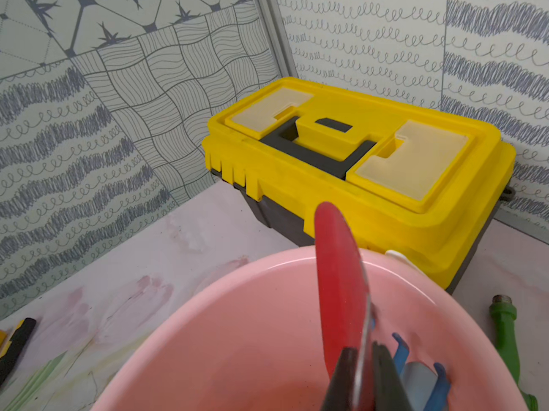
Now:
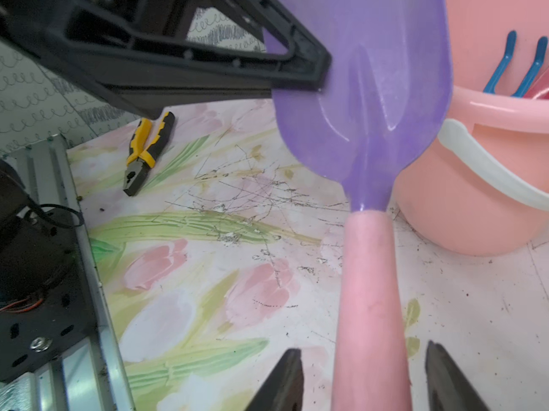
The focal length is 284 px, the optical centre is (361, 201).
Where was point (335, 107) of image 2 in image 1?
out of view
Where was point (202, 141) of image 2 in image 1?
[52, 368]
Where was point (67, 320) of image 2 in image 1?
out of view
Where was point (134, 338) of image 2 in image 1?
out of view
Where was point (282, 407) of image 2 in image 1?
on the gripper
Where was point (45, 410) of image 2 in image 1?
out of view
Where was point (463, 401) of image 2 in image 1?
on the gripper
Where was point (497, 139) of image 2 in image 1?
out of view
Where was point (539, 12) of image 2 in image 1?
[384, 292]
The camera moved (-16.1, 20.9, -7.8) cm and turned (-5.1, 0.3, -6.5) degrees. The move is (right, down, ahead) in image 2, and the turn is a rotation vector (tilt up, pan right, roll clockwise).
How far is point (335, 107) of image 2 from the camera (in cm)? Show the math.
Same point in image 1: out of view, so can't triangulate
Depth by eye ≈ 11.5 cm
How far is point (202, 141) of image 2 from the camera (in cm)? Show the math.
Same point in image 1: (52, 368)
Lens distortion: small, but non-square pixels can throw off triangulation
Depth by eye ≈ 45.3 cm
